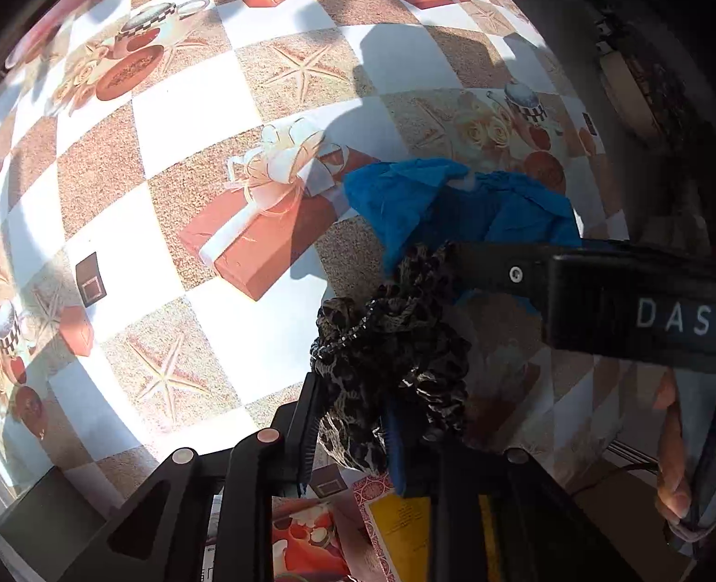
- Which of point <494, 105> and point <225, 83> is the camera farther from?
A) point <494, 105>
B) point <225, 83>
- A)
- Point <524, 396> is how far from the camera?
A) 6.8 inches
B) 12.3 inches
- A)
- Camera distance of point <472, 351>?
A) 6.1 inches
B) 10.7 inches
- A)
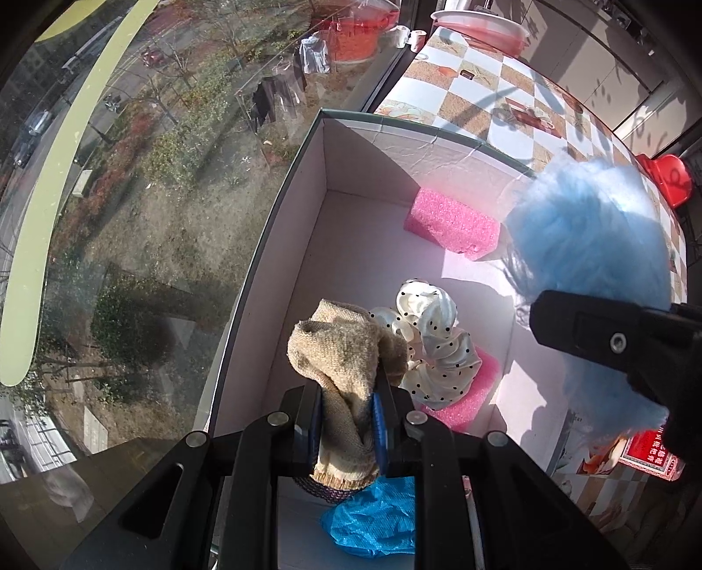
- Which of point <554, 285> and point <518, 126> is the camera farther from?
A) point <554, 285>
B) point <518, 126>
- B)
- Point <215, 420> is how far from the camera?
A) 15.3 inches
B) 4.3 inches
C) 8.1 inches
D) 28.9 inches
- B)
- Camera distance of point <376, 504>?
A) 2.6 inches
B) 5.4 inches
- B)
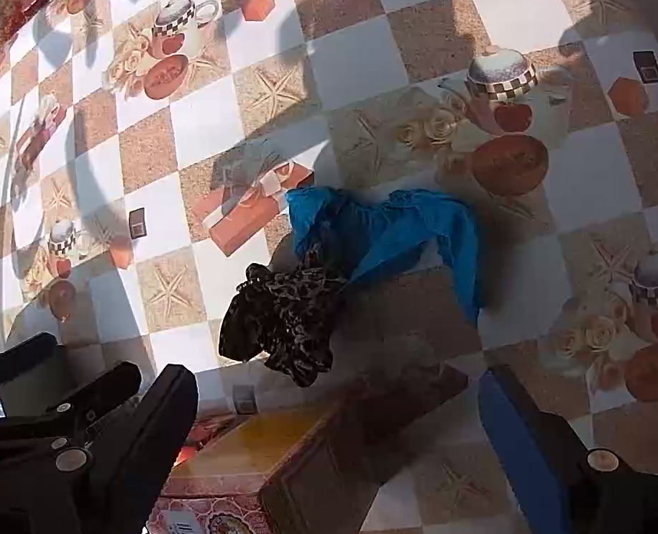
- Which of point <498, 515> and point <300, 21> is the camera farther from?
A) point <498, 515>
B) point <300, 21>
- B)
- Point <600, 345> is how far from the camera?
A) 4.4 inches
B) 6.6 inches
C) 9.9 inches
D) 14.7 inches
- C)
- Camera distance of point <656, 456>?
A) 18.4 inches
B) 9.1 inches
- B)
